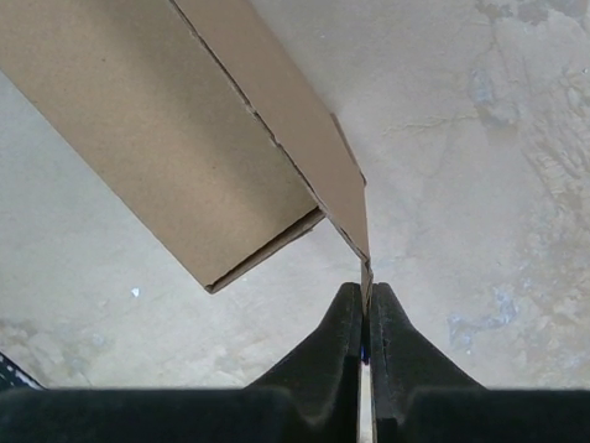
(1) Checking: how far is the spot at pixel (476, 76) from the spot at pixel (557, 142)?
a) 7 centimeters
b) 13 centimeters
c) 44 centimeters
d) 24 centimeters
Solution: a)
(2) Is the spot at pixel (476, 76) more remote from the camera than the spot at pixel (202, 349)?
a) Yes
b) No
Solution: b)
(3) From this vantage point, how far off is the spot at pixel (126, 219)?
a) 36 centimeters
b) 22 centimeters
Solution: a)
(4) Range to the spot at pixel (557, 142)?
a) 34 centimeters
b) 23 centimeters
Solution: a)
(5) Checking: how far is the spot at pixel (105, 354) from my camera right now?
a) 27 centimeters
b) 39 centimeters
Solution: b)
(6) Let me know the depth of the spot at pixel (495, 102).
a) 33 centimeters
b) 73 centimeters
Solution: a)
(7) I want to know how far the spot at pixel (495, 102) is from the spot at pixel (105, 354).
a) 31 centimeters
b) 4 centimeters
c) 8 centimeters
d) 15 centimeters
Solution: a)
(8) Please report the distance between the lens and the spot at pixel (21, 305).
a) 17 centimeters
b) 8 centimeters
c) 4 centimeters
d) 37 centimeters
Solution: d)
